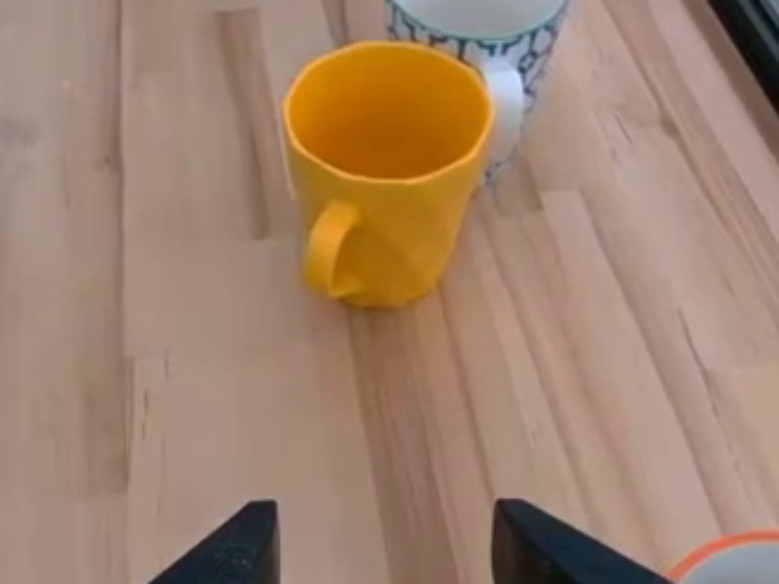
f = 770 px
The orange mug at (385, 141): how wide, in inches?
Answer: Side to side, the width of the orange mug at (385, 141) is about 3.2 inches.
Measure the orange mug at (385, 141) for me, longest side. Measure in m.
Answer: The real-world length of the orange mug at (385, 141) comes to approximately 0.123 metres.
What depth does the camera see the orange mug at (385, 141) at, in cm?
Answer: Along the camera's viewing axis, the orange mug at (385, 141) is 37.6 centimetres out.
